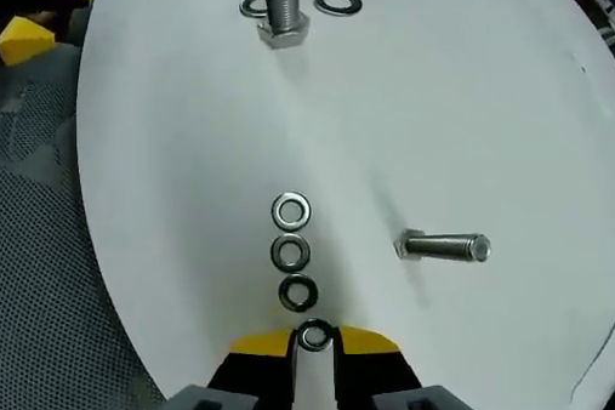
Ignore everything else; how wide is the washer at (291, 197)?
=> Approximately 0.019 m
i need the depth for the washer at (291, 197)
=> Approximately 0.129 m
